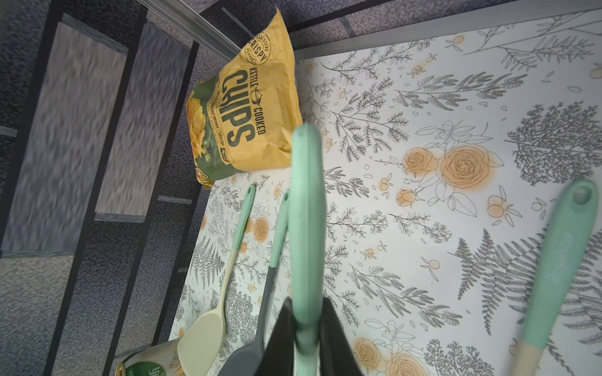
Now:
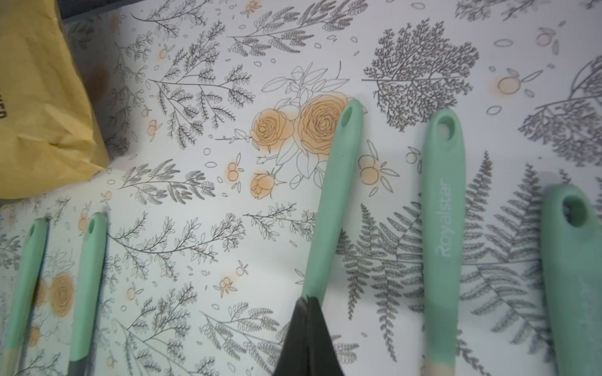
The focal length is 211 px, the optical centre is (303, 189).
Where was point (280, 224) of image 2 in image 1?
[415, 226]
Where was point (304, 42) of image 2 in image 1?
[457, 104]
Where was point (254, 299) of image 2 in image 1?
[388, 267]
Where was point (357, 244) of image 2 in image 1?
[475, 254]
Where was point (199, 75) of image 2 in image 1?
[368, 114]
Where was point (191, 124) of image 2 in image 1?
[357, 146]
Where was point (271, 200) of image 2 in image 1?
[411, 209]
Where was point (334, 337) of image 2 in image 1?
[444, 306]
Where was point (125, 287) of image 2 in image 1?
hidden
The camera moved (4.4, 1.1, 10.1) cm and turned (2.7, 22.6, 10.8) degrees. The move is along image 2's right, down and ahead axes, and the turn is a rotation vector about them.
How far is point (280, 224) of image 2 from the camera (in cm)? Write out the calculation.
In image 1: (415, 226)
Lens distortion: small
With the camera's turn undone = (415, 226) rotated by (-2.7, -22.6, -10.8) degrees = (329, 219)
Shift in x = 329 - 280 = 49 px
Pixels from centre = 329 - 303 = 26 px
Depth = (focal length × move right - pixels from centre × move ahead) / shift = (211 × 4.4 - 26 × 10.1) / 49 = (928.4 - 262.6) / 49 = 665.8 / 49 = 13.6 cm
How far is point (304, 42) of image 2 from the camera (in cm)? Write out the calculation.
In image 1: (457, 104)
Lens distortion: small, but non-square pixels can throw off triangulation
Estimated depth ≈ 14.9 cm
